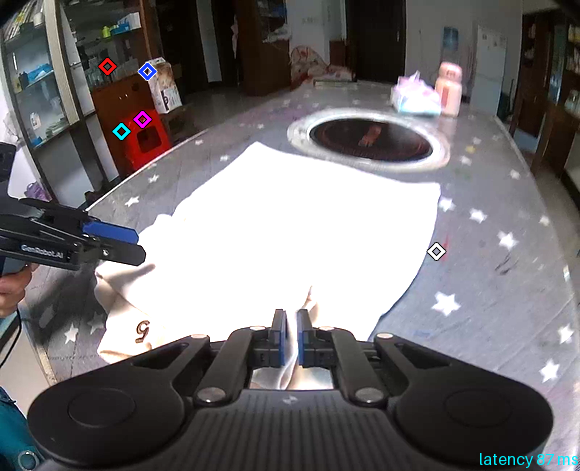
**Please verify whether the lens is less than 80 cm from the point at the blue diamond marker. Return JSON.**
{"answer": false}

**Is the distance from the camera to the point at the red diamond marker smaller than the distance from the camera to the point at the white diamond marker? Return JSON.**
{"answer": false}

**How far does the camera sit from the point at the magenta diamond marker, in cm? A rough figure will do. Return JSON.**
{"answer_cm": 158}

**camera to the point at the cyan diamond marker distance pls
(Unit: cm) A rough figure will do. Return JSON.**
{"answer_cm": 161}

